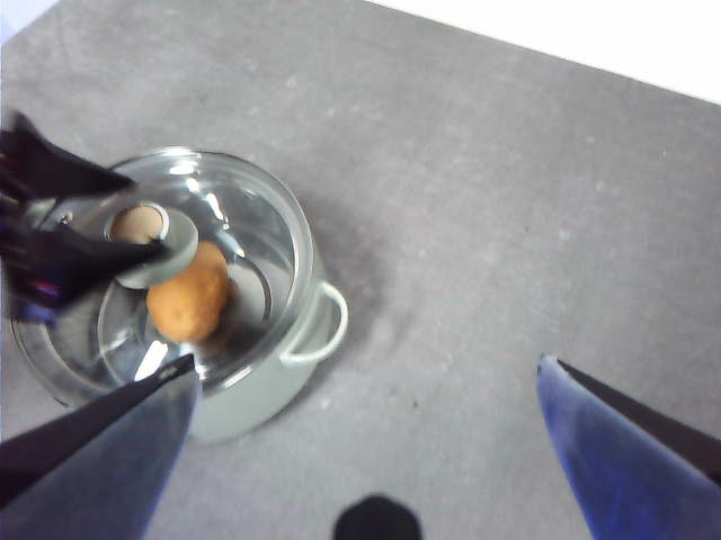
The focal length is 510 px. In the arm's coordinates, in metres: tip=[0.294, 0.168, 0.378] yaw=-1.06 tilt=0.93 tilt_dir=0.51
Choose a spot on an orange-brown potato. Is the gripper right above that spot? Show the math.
Orange-brown potato: at (189, 298)
Going straight down, the gripper lands at: (364, 518)
Gap right in the image ~ -0.152 m
Gap up in the image ~ 0.157 m
Image right, in the arm's axes = (cos(yaw), sin(yaw)) = (cos(-1.06), sin(-1.06)) = (0.489, -0.872)
Image up, in the arm's axes = (-sin(yaw), cos(yaw)) = (0.872, 0.489)
Move = gap right * image right + gap up * image up = -0.152 * (0.489, -0.872) + 0.157 * (0.872, 0.489) = (0.063, 0.209) m
Target = tip + move = (0.294, 0.168) + (0.063, 0.209) = (0.357, 0.377) m
Distance to move = sqrt(0.063**2 + 0.209**2) = 0.218 m
Lined up (within 0.02 m)? 0.218 >= 0.02, so no
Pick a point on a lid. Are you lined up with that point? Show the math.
Lid: at (254, 219)
Going straight down, the gripper lands at: (364, 518)
Gap right in the image ~ -0.110 m
Gap up in the image ~ 0.246 m
Image right, in the arm's axes = (cos(yaw), sin(yaw)) = (cos(-1.06), sin(-1.06)) = (0.489, -0.872)
Image up, in the arm's axes = (-sin(yaw), cos(yaw)) = (0.872, 0.489)
Move = gap right * image right + gap up * image up = -0.110 * (0.489, -0.872) + 0.246 * (0.872, 0.489) = (0.161, 0.216) m
Target = tip + move = (0.294, 0.168) + (0.161, 0.216) = (0.455, 0.384) m
Distance to move = sqrt(0.161**2 + 0.216**2) = 0.269 m
Lined up (within 0.02 m)? 0.269 >= 0.02, so no
